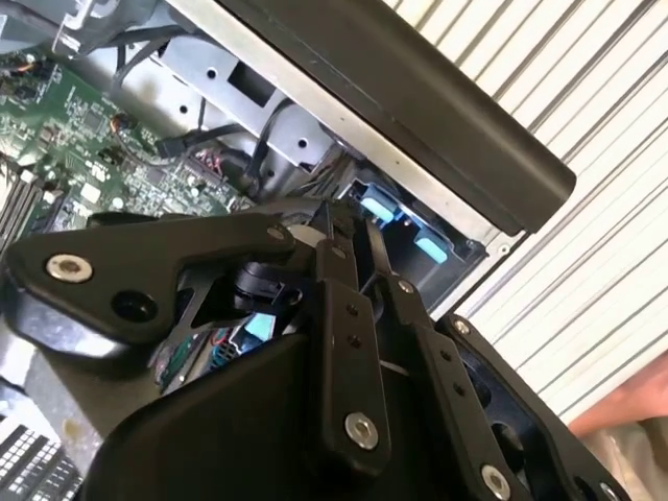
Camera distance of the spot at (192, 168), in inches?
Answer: 12.5
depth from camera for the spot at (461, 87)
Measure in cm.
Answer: 15.9
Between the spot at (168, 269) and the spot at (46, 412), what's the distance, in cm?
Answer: 3.0
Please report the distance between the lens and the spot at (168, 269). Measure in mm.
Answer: 78
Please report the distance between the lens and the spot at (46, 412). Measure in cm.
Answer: 6.5
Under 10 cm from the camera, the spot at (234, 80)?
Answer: No
